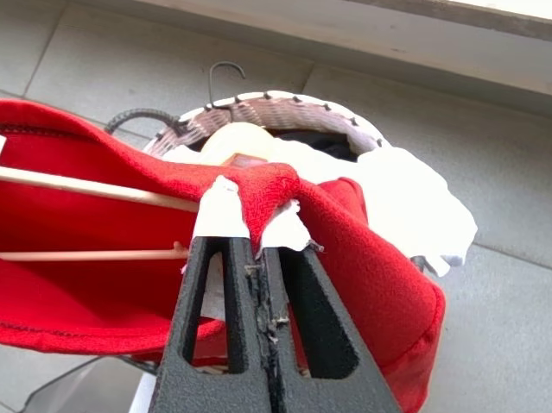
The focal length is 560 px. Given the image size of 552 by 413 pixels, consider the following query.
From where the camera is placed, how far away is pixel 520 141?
0.994 m

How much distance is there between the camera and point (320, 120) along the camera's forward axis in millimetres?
660

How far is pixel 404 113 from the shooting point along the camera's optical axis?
1.034 m

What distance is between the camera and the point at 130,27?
3.987 feet

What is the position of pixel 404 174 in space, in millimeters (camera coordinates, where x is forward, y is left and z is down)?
(581, -124, -31)

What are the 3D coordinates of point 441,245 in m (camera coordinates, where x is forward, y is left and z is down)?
(0.566, -0.157, 0.038)

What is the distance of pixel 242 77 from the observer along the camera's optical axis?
1.120 m

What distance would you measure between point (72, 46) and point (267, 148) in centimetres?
80.5

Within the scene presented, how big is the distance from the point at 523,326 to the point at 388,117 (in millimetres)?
408

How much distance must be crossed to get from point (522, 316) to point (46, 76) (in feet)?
3.505

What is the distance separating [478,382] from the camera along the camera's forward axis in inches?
35.40

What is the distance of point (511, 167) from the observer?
38.91 inches

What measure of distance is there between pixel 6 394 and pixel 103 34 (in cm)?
80.5

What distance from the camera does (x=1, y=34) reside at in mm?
1301

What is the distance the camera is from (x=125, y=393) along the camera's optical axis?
765 millimetres

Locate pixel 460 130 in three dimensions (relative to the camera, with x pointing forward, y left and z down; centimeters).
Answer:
(100.7, -30.7, -12.8)
